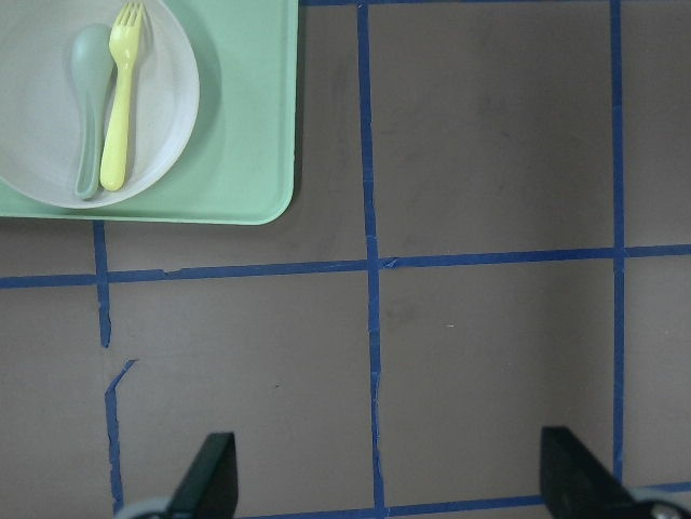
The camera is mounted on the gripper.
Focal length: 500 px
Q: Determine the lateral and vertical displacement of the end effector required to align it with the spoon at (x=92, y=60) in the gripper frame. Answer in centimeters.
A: 23.5 centimeters left / 20.2 centimeters up.
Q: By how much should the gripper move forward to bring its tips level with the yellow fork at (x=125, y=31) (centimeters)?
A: 28.2 centimeters.
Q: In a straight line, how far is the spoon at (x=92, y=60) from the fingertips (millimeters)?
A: 425 millimeters.
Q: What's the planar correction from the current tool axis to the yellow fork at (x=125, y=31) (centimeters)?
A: 20.1 centimeters left / 22.2 centimeters up.
